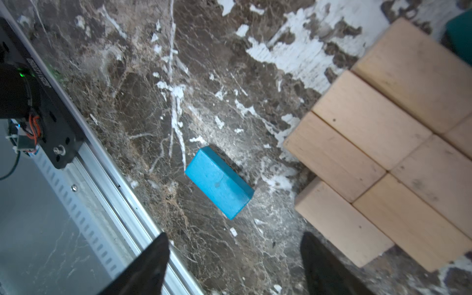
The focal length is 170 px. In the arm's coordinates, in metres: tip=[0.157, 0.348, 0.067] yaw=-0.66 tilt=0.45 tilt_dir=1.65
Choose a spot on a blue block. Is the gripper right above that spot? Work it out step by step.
Blue block: pixel (219, 182)
Spot straight below the gripper: (255, 198)
Gap right in the image ≈ -0.029 m
Gap up in the image ≈ 0.015 m
Image right, in the arm's axes = (cos(yaw), sin(yaw)) = (cos(-0.66), sin(-0.66)) = (0.790, -0.613)
Image up, in the arm's axes = (-sin(yaw), cos(yaw)) = (0.613, 0.790)
Move = gap right * image right + gap up * image up = -0.029 * (0.790, -0.613) + 0.015 * (0.613, 0.790) = (-0.014, 0.030) m
New position = tip + move = (0.157, 0.348) + (-0.014, 0.030) = (0.143, 0.378) m
Distance to move = sqrt((-0.014)^2 + 0.030^2) = 0.033 m
Lined up (within 0.02 m)? 0.033 >= 0.02, so no
